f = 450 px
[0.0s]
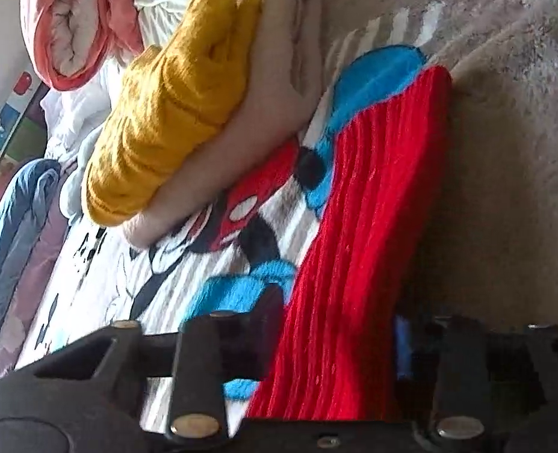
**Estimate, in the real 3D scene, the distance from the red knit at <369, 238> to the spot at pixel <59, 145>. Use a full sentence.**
In the real scene, the red knit at <369, 238> and the spot at pixel <59, 145> are separated by 129.4 cm, point to point.

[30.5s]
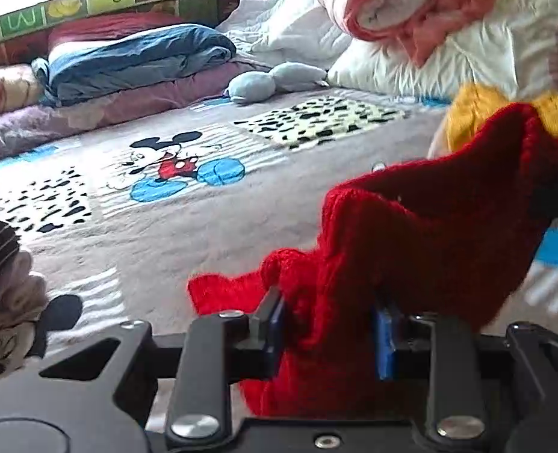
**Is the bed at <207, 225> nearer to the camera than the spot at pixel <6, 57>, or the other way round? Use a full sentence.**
Looking at the spot at pixel <6, 57> and the bed at <207, 225>, the camera sits closer to the bed at <207, 225>.

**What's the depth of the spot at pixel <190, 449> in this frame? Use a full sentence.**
The depth of the spot at pixel <190, 449> is 6.0 cm.

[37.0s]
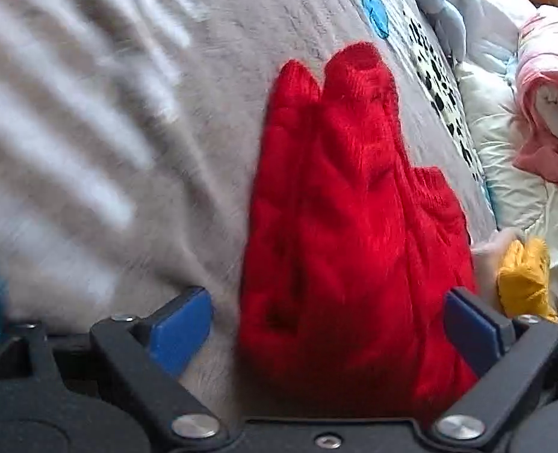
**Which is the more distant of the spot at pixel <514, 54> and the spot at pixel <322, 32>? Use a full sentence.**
Ranking the spot at pixel <514, 54> and the spot at pixel <322, 32> by depth, the farther comes out as the spot at pixel <514, 54>.

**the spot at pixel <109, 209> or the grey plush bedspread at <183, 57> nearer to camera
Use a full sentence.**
Comparing the spot at pixel <109, 209> and the grey plush bedspread at <183, 57>, the smaller distance from the camera belongs to the spot at pixel <109, 209>.

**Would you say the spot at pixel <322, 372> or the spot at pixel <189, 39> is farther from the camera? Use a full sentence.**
Ranking the spot at pixel <322, 372> and the spot at pixel <189, 39> by depth, the farther comes out as the spot at pixel <189, 39>.

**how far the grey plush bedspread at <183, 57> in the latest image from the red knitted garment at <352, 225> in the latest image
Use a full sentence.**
A string stretched from the grey plush bedspread at <183, 57> in the latest image to the red knitted garment at <352, 225> in the latest image would measure 9.9 cm.

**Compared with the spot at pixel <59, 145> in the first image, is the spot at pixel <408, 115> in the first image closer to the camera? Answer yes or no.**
Yes

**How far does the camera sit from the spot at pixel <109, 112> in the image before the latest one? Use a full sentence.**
The range from the camera to the spot at pixel <109, 112> in the image before the latest one is 114.5 cm.

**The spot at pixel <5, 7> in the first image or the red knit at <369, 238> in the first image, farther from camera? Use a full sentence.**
Of the spot at pixel <5, 7> in the first image and the red knit at <369, 238> in the first image, the more distant from the viewpoint is the spot at pixel <5, 7> in the first image.

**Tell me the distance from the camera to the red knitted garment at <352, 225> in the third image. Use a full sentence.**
The depth of the red knitted garment at <352, 225> in the third image is 16.3 cm.

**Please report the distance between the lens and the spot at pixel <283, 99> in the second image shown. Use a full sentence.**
By my estimate, the spot at pixel <283, 99> in the second image shown is 108.4 cm from the camera.

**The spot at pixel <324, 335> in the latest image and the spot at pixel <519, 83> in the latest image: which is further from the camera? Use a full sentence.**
Measured from the camera, the farther of the spot at pixel <324, 335> in the latest image and the spot at pixel <519, 83> in the latest image is the spot at pixel <519, 83> in the latest image.

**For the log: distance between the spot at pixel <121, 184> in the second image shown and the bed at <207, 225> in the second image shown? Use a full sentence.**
The Euclidean distance from the spot at pixel <121, 184> in the second image shown to the bed at <207, 225> in the second image shown measures 25.4 cm.

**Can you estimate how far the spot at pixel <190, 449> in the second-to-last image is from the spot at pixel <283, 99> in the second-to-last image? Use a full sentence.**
The distance of the spot at pixel <283, 99> in the second-to-last image from the spot at pixel <190, 449> in the second-to-last image is about 108.1 cm.

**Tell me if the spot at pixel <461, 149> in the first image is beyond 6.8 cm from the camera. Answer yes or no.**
Yes

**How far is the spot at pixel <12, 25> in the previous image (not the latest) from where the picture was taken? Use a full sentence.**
Along the camera's viewing axis, the spot at pixel <12, 25> in the previous image (not the latest) is 129.3 cm out.

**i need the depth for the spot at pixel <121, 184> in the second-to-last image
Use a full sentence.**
From the lens, the spot at pixel <121, 184> in the second-to-last image is about 72.6 cm away.

